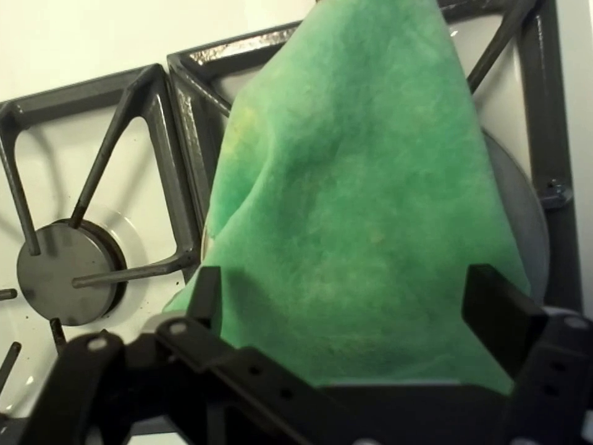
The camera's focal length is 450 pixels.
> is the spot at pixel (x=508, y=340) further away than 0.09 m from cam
yes
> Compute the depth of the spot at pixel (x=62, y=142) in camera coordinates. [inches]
The camera is 13 in from the spot at pixel (x=62, y=142).
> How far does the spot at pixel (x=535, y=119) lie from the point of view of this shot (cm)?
28 cm from the camera.
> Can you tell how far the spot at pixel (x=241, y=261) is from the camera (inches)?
About 6 in.
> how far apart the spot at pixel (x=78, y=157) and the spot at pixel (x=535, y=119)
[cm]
That's roughly 31 cm.
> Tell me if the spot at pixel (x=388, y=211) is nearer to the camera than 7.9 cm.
no
